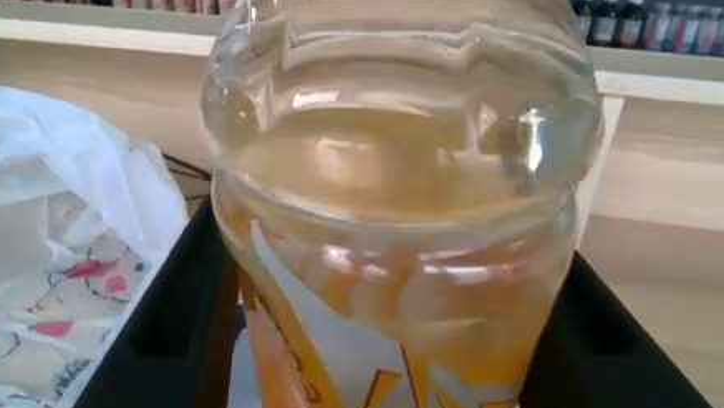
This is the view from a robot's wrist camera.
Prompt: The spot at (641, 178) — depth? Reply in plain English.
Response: The camera sees the spot at (641, 178) at a depth of 59.4 centimeters.

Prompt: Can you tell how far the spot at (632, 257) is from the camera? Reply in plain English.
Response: The distance between the lens and the spot at (632, 257) is 54.0 centimeters.

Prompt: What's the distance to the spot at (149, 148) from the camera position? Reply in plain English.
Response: Measured from the camera, the spot at (149, 148) is 45.4 centimeters away.

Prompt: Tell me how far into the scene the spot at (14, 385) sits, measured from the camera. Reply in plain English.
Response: The estimated depth of the spot at (14, 385) from the camera is 33.3 centimeters.

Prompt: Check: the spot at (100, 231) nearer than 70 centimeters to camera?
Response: Yes.

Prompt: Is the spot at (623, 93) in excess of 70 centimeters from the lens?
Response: No.

